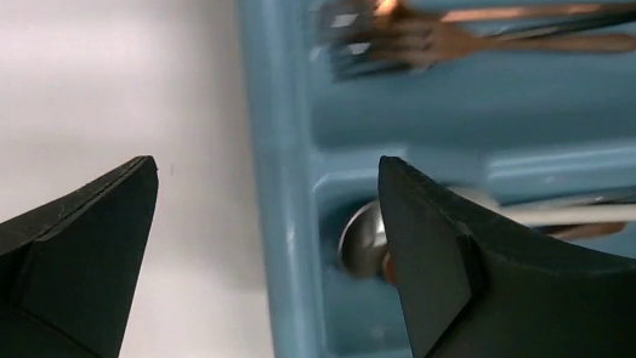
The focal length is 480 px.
Which way would a fan aimed from the silver spoon at x=363, y=236 at the forks at x=463, y=34 push the air, left or right as seen by the camera? Right.
If the camera were pointing due south, would the silver spoon at x=363, y=236 be west or east of the forks at x=463, y=34? East.
